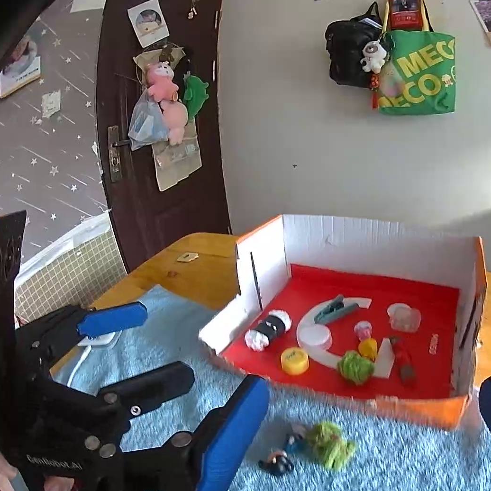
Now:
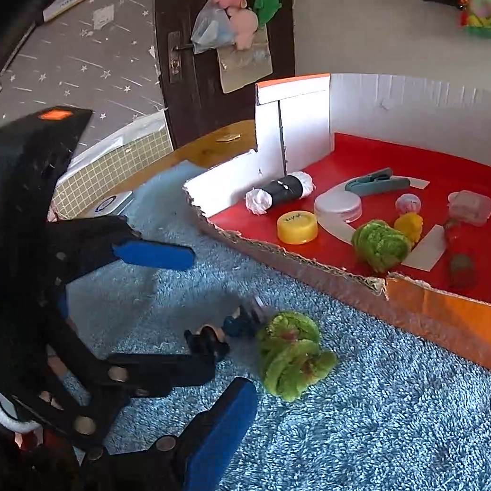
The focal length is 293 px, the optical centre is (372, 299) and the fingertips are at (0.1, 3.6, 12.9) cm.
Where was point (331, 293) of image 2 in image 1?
[332, 403]
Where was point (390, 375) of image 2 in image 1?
[383, 443]
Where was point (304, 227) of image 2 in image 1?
[301, 362]
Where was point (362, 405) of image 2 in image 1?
[373, 463]
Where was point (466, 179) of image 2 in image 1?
[397, 293]
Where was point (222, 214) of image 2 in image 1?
[228, 351]
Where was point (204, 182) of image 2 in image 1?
[211, 329]
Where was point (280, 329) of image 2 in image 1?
[327, 434]
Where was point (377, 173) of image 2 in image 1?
[333, 301]
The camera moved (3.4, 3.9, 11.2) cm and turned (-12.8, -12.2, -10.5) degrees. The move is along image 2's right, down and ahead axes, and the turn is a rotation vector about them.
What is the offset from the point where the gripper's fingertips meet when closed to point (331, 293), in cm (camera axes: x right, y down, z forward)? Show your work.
Same point in image 1: (332, 403)
Lens distortion: too large to triangulate
Depth by eye ~ 16.8 cm
Right of the camera = (x - centre x) * depth / focal length = (331 - 372) * 16.8 / 293 = -2.4 cm
Down from the camera = (y - centre y) * depth / focal length = (293 - 299) * 16.8 / 293 = -0.3 cm
Offset = (right, down, depth) - fingertips = (-2.4, -0.3, 16.8) - (0.1, 3.6, 12.9) = (-2.5, -3.9, 3.9) cm
Would the fingertips close on that exact spot? no
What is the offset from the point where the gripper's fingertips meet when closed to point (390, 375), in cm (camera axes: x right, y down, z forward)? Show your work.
Same point in image 1: (383, 443)
Lens distortion: too large to triangulate
Depth by eye ~ 14.4 cm
Right of the camera = (x - centre x) * depth / focal length = (390 - 372) * 14.4 / 293 = 0.9 cm
Down from the camera = (y - centre y) * depth / focal length = (375 - 299) * 14.4 / 293 = 3.7 cm
Offset = (right, down, depth) - fingertips = (0.9, 3.7, 14.4) - (0.1, 3.6, 12.9) = (0.8, 0.1, 1.5) cm
Would the fingertips close on that exact spot? maybe
